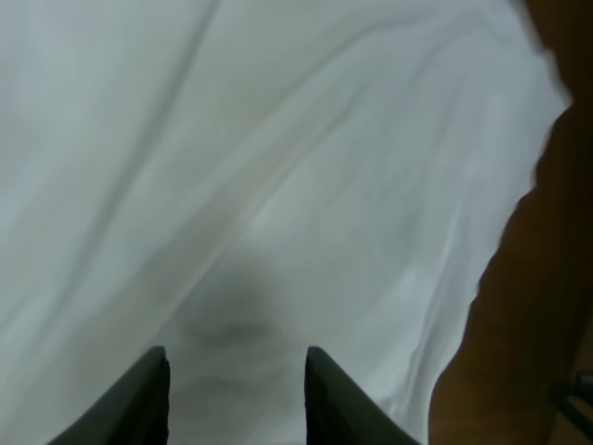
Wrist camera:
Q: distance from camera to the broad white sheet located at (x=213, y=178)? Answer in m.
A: Relative to the camera, the broad white sheet sits at a depth of 0.235 meters.
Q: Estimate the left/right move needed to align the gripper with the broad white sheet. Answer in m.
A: In the left-right direction, the broad white sheet is displaced from the claw by 0.016 meters left.
